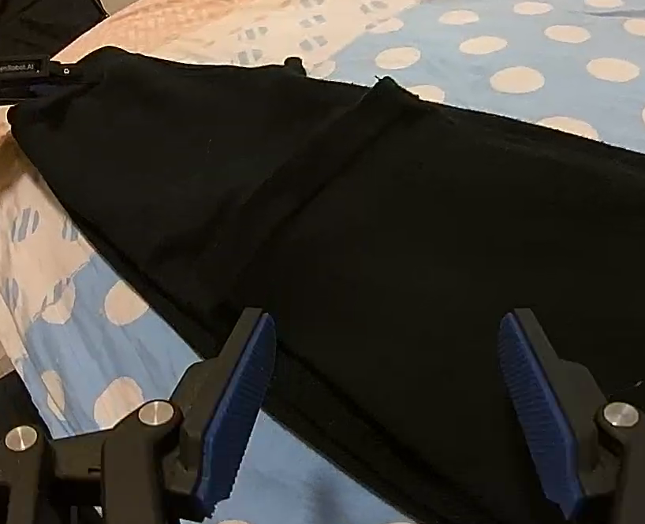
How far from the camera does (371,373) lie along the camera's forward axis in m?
0.144

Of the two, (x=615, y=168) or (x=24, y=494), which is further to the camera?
(x=615, y=168)

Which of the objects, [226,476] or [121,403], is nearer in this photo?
[226,476]

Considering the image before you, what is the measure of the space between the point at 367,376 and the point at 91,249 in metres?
0.191

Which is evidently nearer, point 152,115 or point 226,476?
point 226,476

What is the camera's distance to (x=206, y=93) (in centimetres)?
29.8

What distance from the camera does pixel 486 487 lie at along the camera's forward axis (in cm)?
11.2

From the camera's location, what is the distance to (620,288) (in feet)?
0.411

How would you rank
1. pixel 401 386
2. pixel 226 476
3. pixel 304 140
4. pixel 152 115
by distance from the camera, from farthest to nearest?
pixel 152 115 → pixel 304 140 → pixel 401 386 → pixel 226 476

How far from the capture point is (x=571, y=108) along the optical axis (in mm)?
203

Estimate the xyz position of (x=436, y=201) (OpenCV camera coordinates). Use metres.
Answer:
(0.041, -0.022, 0.171)

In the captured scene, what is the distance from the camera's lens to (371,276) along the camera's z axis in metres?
0.162

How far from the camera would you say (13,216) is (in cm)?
31.3

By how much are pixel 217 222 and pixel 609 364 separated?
16.2 cm

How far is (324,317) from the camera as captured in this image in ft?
0.529

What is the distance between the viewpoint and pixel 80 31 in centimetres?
162.9

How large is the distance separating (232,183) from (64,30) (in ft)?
6.287

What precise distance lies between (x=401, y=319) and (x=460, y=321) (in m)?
0.019

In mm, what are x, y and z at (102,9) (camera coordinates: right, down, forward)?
(-961, -1006, 1679)

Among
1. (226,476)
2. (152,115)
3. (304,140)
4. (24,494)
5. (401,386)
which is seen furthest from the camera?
(152,115)

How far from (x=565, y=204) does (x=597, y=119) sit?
0.260 ft

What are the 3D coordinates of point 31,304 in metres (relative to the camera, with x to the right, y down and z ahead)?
(-0.174, 0.031, 0.252)

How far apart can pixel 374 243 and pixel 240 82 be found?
17.7 cm
